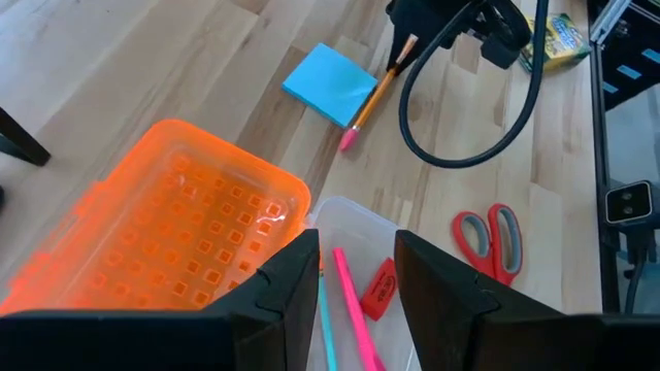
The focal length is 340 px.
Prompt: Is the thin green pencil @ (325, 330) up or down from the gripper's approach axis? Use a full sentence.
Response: In the tool frame, the vertical direction toward the thin green pencil @ (325, 330) is down.

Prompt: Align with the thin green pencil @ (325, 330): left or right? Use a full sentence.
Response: For alignment with the thin green pencil @ (325, 330), the direction of travel is left.

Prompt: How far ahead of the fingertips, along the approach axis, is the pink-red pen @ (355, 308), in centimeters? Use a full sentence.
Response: Ignoring sideways offset, the pink-red pen @ (355, 308) is ahead of the fingertips along the gripper's axis by 12.1 centimeters.

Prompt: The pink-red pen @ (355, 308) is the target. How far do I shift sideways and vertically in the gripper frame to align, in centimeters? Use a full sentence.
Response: The sideways and vertical offset from the gripper's axis to the pink-red pen @ (355, 308) is 0.8 centimeters right and 12.5 centimeters down.

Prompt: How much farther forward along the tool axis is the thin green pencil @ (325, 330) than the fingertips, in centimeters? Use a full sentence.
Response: The approach depth from the fingertips to the thin green pencil @ (325, 330) is about 11.0 centimeters.

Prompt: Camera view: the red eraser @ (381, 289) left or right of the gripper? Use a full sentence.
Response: From the hand's current position, the red eraser @ (381, 289) is to the right.

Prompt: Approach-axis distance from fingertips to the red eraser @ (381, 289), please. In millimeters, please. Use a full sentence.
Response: The remaining forward travel before the fingers are even with the red eraser @ (381, 289) is 135 millimeters.

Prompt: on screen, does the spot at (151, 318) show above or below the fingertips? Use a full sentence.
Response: In the image, the spot at (151, 318) is below the fingertips.

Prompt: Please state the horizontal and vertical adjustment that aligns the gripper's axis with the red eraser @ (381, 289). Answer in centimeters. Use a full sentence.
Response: Aligning the claw with the red eraser @ (381, 289) in gripper coordinates takes 3.0 centimeters right and 11.7 centimeters down.

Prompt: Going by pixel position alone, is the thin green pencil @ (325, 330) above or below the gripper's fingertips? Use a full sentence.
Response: In the camera image, the thin green pencil @ (325, 330) is below the gripper's fingertips.

